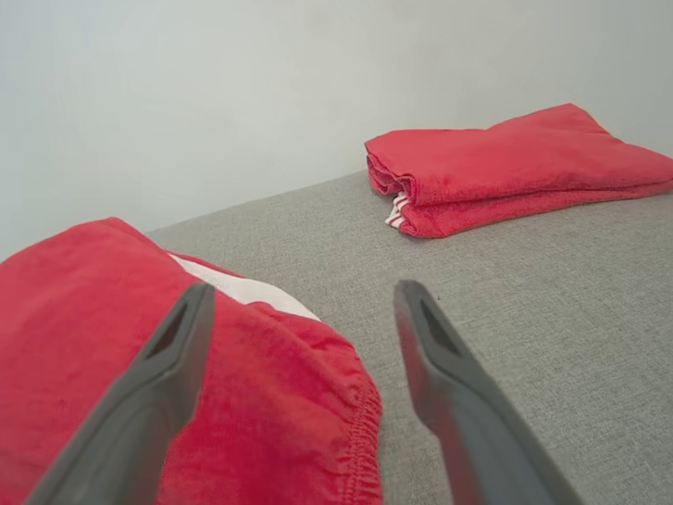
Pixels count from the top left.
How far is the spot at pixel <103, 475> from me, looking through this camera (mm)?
60 millimetres or so.
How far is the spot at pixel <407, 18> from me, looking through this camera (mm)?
572 millimetres or so.
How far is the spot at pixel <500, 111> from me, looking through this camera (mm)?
643 millimetres or so.
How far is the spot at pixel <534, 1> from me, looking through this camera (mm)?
593 millimetres or so.
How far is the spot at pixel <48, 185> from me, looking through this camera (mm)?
569 millimetres or so.
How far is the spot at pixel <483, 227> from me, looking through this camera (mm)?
316 millimetres or so.
